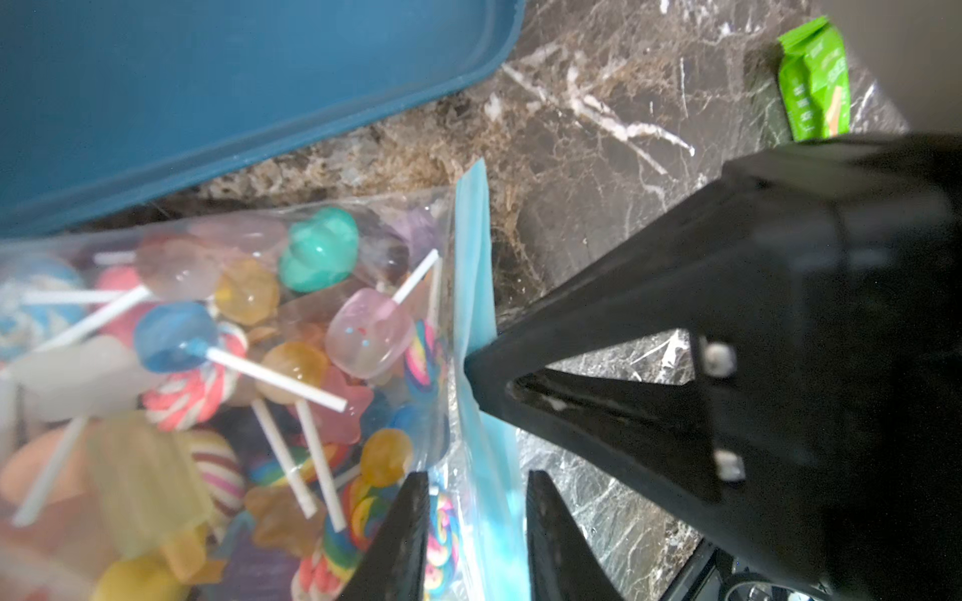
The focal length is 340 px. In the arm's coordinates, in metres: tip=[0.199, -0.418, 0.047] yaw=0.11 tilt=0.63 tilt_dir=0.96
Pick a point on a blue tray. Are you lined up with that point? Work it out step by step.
Blue tray: pixel (155, 94)
Going straight down, the gripper lands at: (451, 460)
Offset right in the image ≈ -0.077 m
Offset up in the image ≈ 0.099 m
Image right, in the arm's axes = (cos(yaw), sin(yaw)) = (cos(0.11), sin(0.11)) = (0.994, 0.110)
Image up, in the arm's axes = (-sin(yaw), cos(yaw)) = (-0.110, 0.994)
Move = offset right * image right + offset up * image up = -0.077 * (0.994, 0.110) + 0.099 * (-0.110, 0.994) = (-0.087, 0.090) m
Target = tip + move = (0.199, -0.418) + (-0.087, 0.090) = (0.112, -0.328) m
Length of the move = sqrt((-0.087)^2 + 0.090^2) = 0.125 m
Lined up (within 0.02 m)? 0.125 >= 0.02, so no
